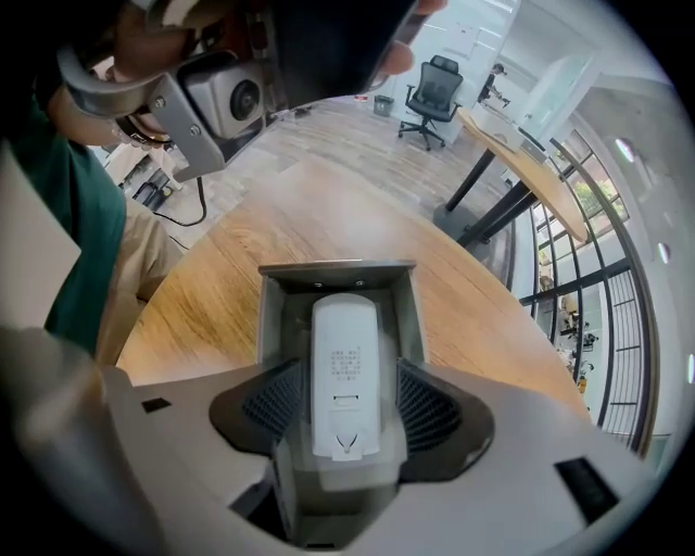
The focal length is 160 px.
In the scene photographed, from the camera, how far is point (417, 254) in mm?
185

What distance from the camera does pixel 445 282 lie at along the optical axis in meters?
0.176

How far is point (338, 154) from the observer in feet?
4.536

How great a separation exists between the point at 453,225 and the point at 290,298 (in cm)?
151.0

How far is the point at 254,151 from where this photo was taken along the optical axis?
132.8 cm

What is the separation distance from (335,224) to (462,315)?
0.185m

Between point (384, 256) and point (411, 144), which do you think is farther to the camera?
point (411, 144)

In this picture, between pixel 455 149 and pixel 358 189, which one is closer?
pixel 358 189

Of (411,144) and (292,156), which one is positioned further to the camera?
(411,144)

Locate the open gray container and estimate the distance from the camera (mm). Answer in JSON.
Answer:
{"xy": [270, 316], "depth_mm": 116}

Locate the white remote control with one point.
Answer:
(344, 376)

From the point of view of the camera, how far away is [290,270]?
11.1 cm

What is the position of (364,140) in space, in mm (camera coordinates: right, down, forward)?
(193, -1538, 1518)

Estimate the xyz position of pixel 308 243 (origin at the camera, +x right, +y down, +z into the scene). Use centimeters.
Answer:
(-4.3, -3.8, 18.0)

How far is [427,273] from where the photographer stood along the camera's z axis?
0.178m

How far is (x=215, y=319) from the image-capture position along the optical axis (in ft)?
0.477

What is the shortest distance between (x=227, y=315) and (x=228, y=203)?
4.680 ft

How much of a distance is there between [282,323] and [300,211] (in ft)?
0.447

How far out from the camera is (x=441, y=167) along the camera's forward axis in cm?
149.6
